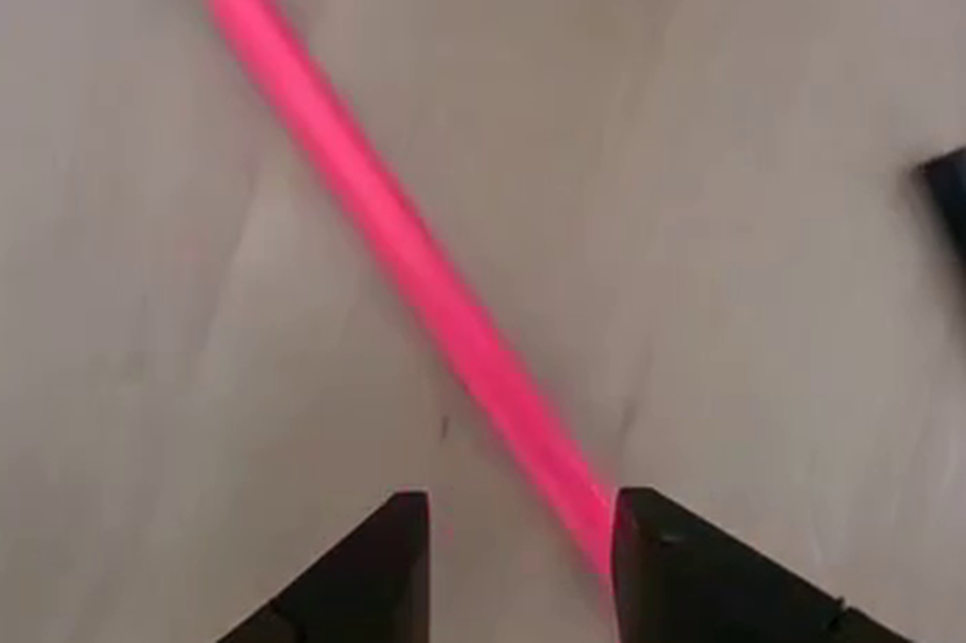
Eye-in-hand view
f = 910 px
What distance is the pink pencil seen at column 410, row 251 from the robot's fingertips? around 3.7 cm
